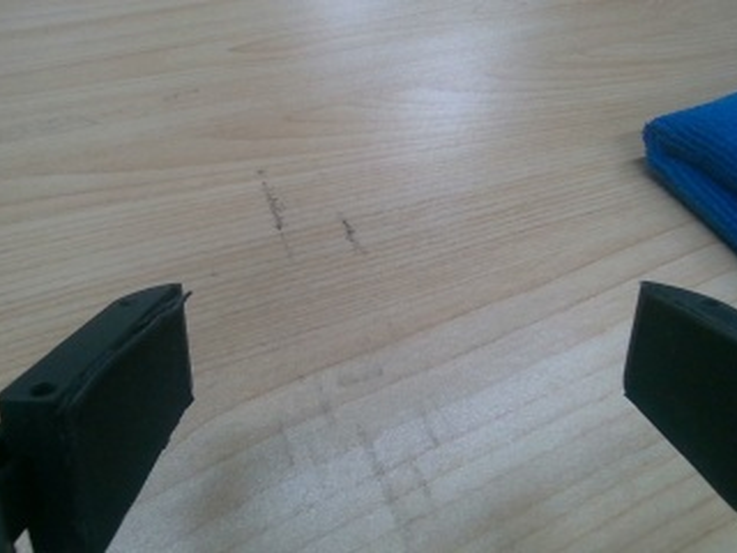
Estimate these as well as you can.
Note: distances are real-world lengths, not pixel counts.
What's the as-the-crow-flies distance from the spot at x=655, y=475 to the spot at x=102, y=395? No need to be exact. Spell it out.
Answer:
Thirteen centimetres
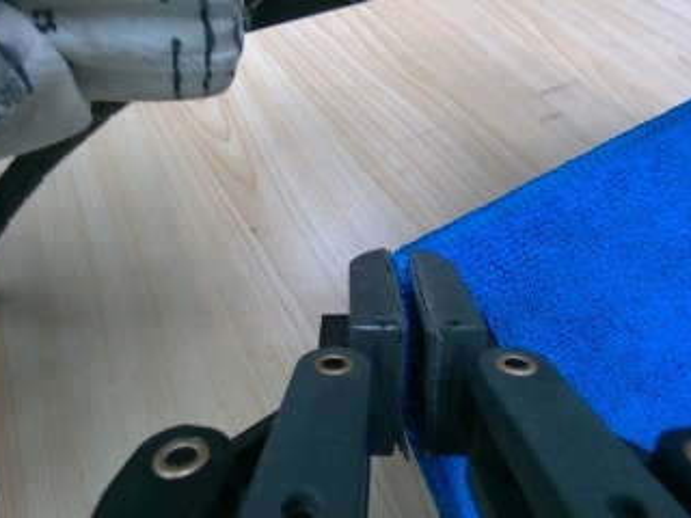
What's the as-the-crow-flies distance from the spot at x=383, y=80 to the spot at x=646, y=55? No need to be exact. Spell it out.
Answer:
Eighteen centimetres
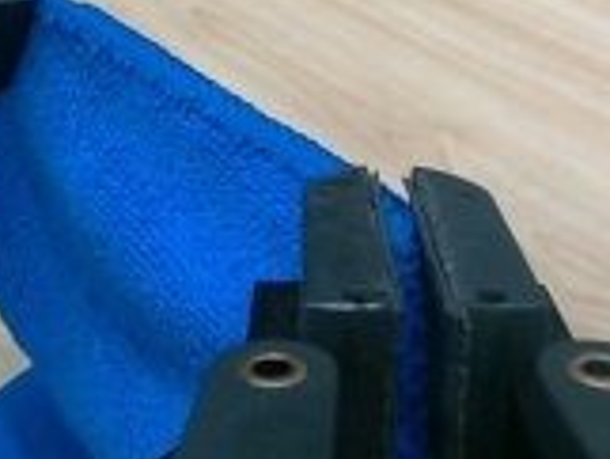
What's the as-the-crow-flies distance from the spot at x=399, y=13 to the spot at x=494, y=55? No need to be exact. Spell it out.
Answer:
Five centimetres
